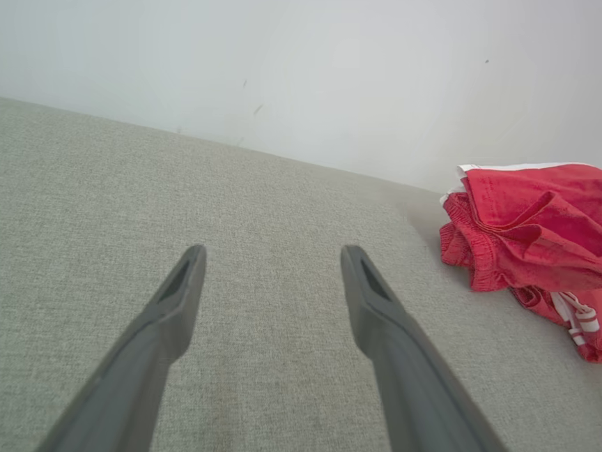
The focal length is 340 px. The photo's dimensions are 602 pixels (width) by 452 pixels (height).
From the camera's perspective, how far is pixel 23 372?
0.136 metres

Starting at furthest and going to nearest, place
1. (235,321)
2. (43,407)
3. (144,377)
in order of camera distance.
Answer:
(235,321) → (43,407) → (144,377)

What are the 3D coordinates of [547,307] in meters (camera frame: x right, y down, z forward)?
(0.236, 0.078, 0.341)

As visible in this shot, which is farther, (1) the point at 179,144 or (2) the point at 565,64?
(2) the point at 565,64

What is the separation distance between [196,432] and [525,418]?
226 millimetres

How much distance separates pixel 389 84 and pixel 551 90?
37.1cm

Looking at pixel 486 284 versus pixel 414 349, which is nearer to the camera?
pixel 414 349

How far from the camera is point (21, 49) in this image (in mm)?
395

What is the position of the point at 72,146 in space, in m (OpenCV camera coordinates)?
(-0.195, -0.067, 0.265)

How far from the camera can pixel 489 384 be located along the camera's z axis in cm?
24.8

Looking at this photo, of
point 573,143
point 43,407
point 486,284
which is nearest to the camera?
point 43,407

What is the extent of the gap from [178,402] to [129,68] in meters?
0.468

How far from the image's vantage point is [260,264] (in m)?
0.241

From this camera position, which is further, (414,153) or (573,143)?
(573,143)

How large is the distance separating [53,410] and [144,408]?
112 millimetres

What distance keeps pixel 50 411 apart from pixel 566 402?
34.9cm

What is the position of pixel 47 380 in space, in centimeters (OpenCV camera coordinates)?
(-11.3, 7.0, 13.8)

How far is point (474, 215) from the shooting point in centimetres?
32.7

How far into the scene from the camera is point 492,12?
22.18 inches

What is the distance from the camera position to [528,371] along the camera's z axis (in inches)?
10.94

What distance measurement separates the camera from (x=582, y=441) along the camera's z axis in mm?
251

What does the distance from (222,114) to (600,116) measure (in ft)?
2.767

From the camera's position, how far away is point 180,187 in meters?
0.274
